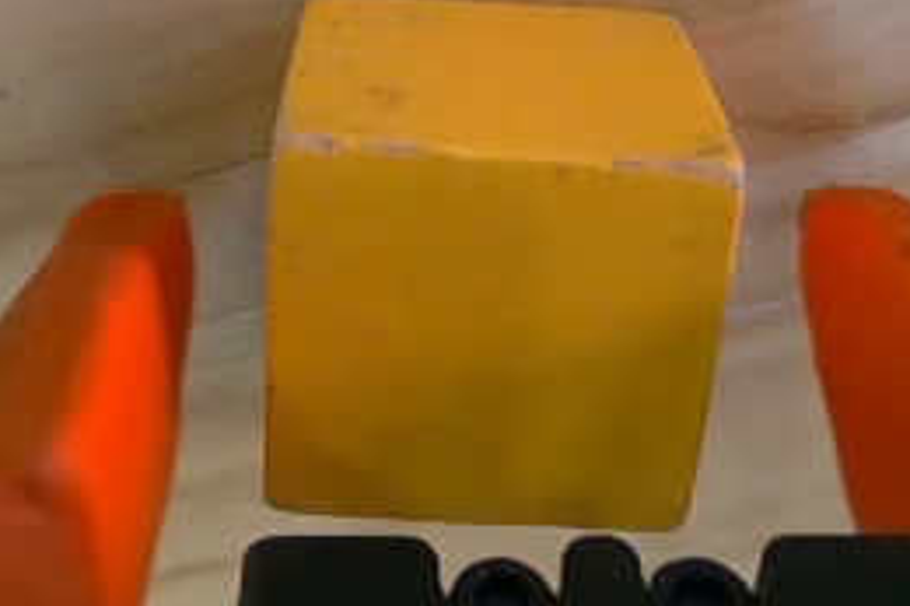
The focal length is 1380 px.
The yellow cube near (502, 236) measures 3.9cm across.
